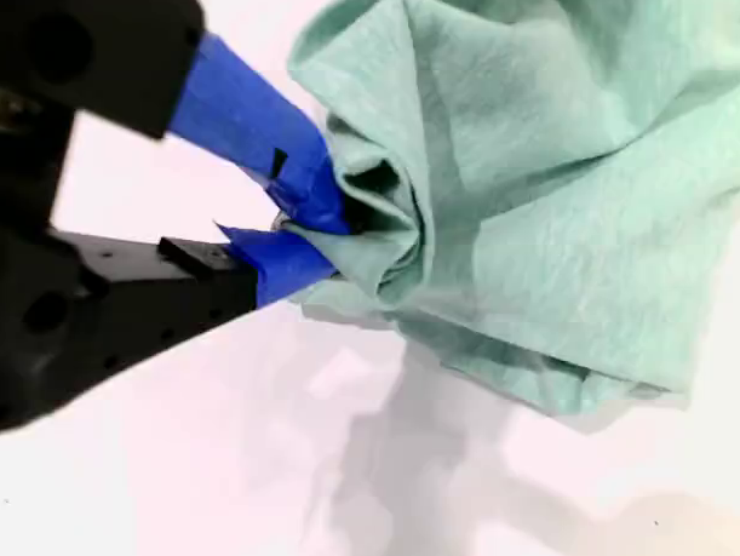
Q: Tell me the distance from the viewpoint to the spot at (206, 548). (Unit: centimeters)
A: Depth: 25.4 centimeters.
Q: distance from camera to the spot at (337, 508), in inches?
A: Maybe 8.0 inches.
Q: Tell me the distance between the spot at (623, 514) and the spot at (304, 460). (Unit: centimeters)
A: Around 12.0 centimeters.
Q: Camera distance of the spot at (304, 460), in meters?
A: It's 0.215 meters away.
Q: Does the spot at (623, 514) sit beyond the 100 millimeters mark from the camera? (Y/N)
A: Y
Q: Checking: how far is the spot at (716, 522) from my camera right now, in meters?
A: Close to 0.126 meters.
